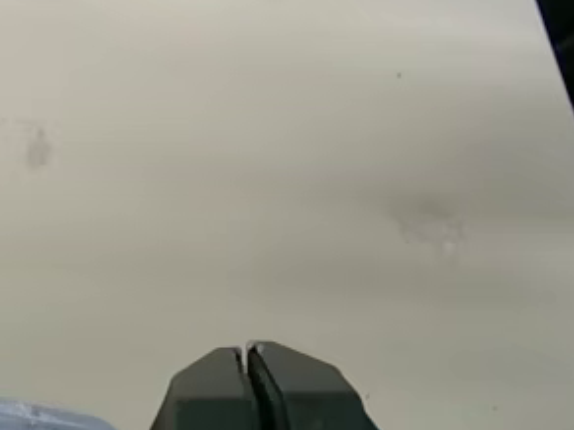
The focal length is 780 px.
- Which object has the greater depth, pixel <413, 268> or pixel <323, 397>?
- Pixel <413, 268>, I'd say.
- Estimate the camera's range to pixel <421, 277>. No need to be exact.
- 10in or so.
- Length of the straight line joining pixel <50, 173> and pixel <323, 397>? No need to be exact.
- Roughly 8in in a straight line.
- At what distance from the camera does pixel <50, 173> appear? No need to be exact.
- About 10in.
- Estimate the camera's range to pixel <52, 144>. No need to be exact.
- I'd say 10in.
